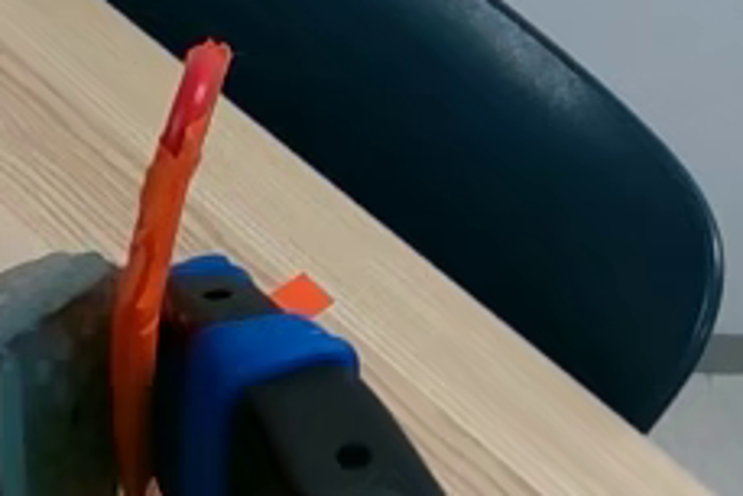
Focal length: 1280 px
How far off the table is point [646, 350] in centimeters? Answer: 1.7
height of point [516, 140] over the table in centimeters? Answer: 4.1
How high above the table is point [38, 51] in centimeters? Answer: 0.0
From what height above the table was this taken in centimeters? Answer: 37.0
